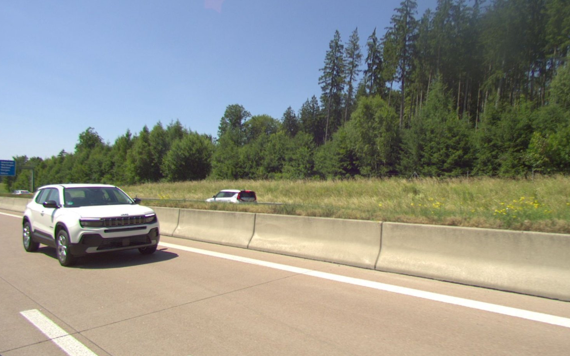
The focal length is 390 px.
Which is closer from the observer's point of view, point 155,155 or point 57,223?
point 57,223

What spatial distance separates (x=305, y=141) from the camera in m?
64.0

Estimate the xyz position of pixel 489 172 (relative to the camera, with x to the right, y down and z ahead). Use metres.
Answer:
(19.26, -0.56, 35.16)

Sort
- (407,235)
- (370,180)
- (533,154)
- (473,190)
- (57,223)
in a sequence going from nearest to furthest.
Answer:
(407,235) → (57,223) → (473,190) → (533,154) → (370,180)

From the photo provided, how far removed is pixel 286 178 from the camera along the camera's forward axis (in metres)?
53.2

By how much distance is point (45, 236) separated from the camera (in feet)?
33.3

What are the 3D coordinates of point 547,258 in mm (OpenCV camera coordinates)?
(3500, 1046, 4917)

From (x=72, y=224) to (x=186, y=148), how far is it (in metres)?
60.8

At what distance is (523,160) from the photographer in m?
33.0

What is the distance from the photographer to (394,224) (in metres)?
6.65

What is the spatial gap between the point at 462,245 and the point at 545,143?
107 ft

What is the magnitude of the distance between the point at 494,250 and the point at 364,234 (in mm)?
2255

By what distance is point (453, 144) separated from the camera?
37588mm

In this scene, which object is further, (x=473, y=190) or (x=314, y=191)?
(x=314, y=191)

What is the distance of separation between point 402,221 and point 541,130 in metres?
35.4

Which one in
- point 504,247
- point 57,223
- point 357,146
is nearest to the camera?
point 504,247

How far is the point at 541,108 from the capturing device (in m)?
36.5

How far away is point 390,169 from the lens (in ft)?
139

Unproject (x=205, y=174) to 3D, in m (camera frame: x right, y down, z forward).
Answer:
(-14.86, -0.65, 73.24)

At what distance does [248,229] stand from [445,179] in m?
32.6

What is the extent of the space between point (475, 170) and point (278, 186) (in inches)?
856

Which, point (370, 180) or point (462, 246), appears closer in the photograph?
point (462, 246)

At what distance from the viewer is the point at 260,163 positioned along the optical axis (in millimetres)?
58466
